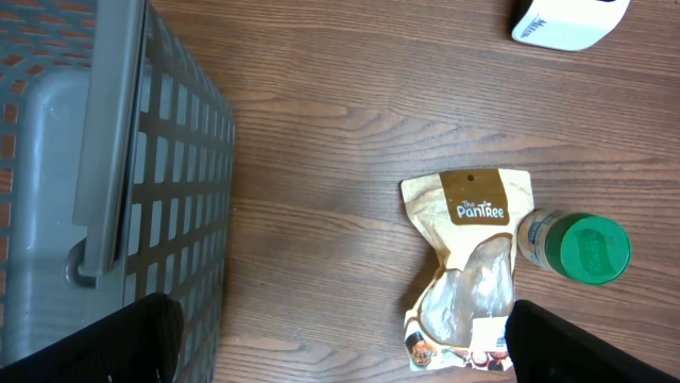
Prompt: Relative to the gripper's current aim, how far over and up or down is the grey basket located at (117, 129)?
Response: left by 8.2 cm, up by 3.7 cm

Prompt: How much distance separates the camera from the green cap?
Response: 32.0 cm

Prompt: Project the fingertip-to-grey basket vector onto the approach axis: how long is it?
Response: 5.3 cm

Prompt: left or right of the gripper, the green cap?
Response: right

